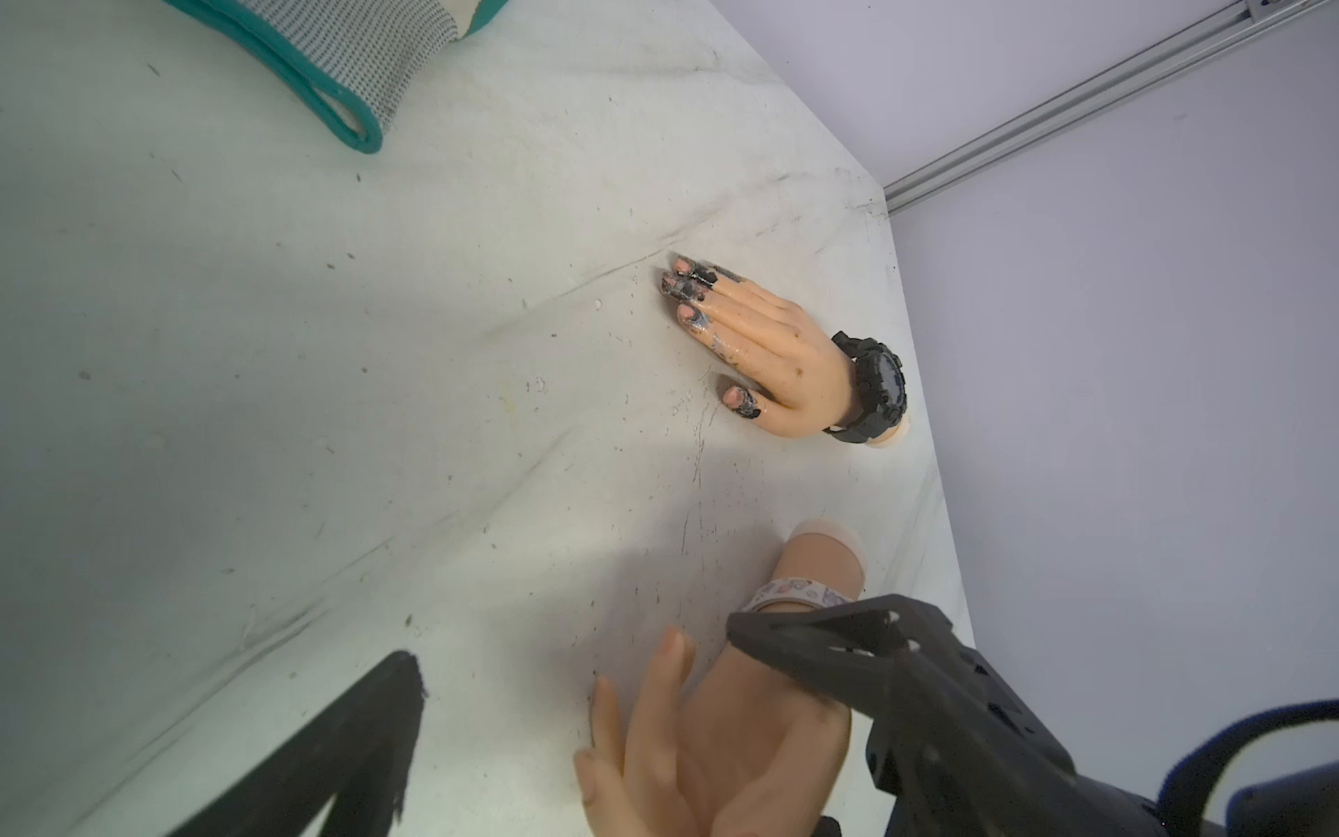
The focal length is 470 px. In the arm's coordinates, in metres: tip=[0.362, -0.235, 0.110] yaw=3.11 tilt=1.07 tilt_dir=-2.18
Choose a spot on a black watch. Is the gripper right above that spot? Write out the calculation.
Black watch: pixel (881, 381)
Going straight down, the gripper lands at: (464, 647)
Error right in the image ≈ 0.239 m
Error up in the image ≈ 0.143 m
Image right, in the arm's axes = (cos(yaw), sin(yaw)) = (cos(3.11), sin(3.11)) = (-1.000, 0.032)
Image up, in the arm's axes = (-sin(yaw), cos(yaw)) = (-0.032, -1.000)
Move = error right * image right + error up * image up = 0.239 * (-1.000, 0.032) + 0.143 * (-0.032, -1.000) = (-0.244, -0.135) m
Goal = tip + move = (0.362, -0.235) + (-0.244, -0.135) = (0.118, -0.370) m
Length of the move = sqrt((-0.244)^2 + (-0.135)^2) = 0.279 m
Lined up (within 0.02 m)? 0.279 >= 0.02, so no
